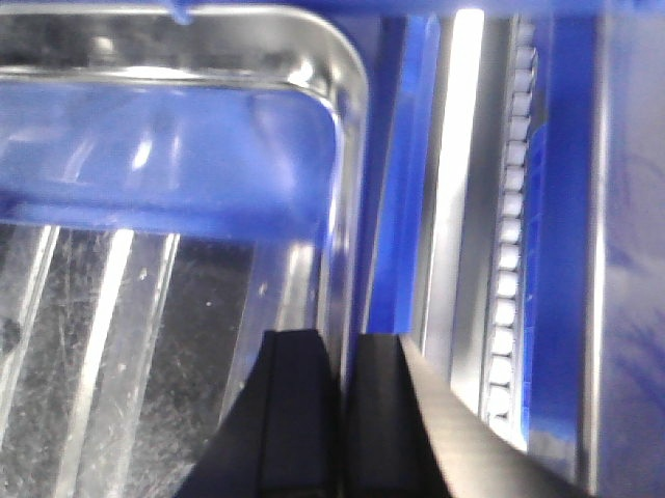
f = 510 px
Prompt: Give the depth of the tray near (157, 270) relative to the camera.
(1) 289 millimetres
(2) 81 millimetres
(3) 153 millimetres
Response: 1

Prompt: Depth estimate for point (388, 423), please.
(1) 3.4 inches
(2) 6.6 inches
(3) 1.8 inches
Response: 1

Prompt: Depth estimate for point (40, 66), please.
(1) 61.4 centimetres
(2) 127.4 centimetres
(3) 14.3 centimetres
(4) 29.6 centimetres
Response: 4

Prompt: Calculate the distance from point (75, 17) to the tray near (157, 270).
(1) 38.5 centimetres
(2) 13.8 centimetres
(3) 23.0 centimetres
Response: 2

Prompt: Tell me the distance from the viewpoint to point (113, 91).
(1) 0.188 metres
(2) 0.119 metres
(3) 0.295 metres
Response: 3

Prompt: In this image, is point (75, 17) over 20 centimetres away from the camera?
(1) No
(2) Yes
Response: 2

